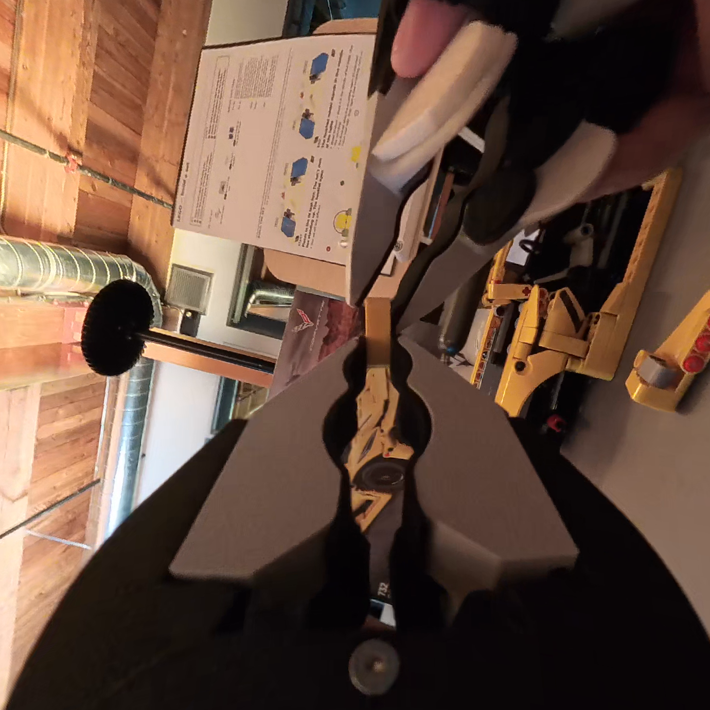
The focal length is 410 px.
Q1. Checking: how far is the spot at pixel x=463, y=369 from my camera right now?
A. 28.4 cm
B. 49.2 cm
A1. B

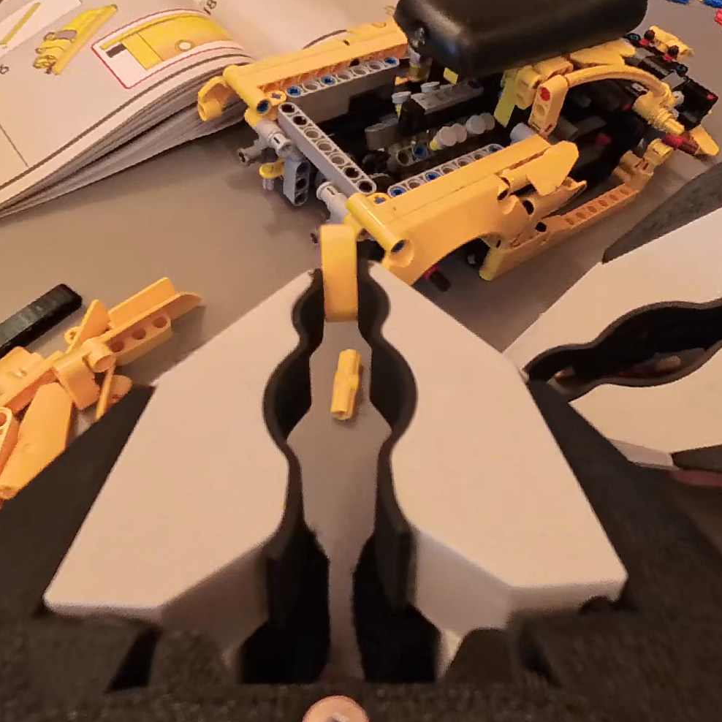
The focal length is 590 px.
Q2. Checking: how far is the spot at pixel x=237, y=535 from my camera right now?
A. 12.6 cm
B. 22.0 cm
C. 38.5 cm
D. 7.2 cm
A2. D

